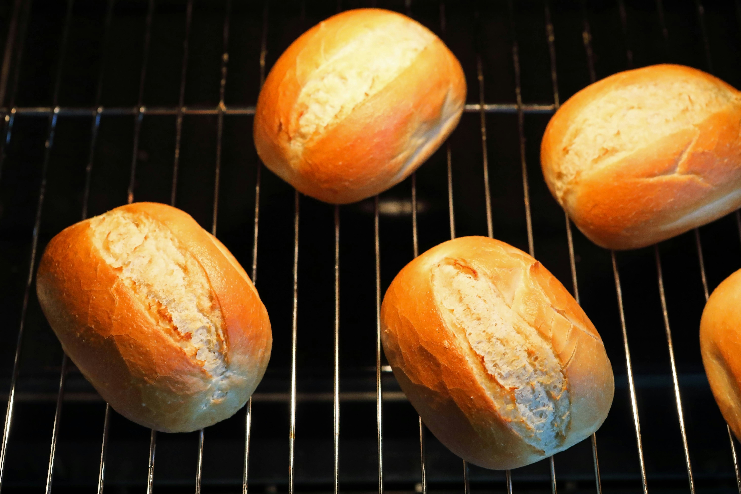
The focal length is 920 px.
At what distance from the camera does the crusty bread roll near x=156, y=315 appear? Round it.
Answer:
Maybe 0.34 m.
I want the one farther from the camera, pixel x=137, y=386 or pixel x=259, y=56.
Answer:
Pixel x=259, y=56, by depth.
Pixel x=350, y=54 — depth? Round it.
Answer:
0.38 m or so.
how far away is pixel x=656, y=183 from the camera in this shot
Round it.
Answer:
Close to 0.36 m.
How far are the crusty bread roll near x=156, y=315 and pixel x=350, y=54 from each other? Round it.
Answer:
roughly 0.13 m
